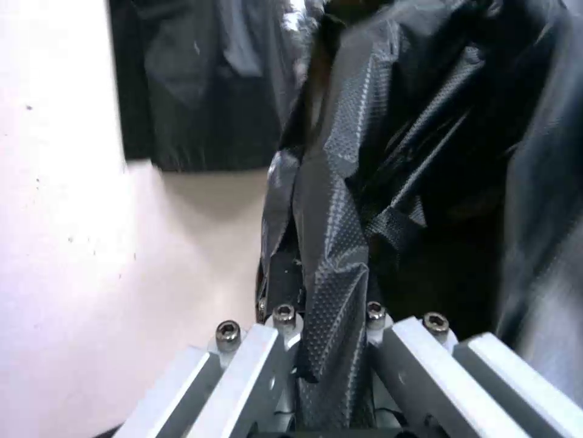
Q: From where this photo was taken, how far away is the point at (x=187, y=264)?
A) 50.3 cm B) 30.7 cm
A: A
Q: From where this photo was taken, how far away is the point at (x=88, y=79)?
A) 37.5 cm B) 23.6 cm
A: A
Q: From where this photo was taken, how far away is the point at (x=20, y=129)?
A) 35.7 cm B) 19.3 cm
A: A
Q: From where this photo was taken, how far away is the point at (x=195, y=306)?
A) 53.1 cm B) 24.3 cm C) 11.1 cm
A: A
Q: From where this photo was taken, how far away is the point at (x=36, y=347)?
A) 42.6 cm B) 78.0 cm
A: A
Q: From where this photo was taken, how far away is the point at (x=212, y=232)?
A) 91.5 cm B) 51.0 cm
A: B
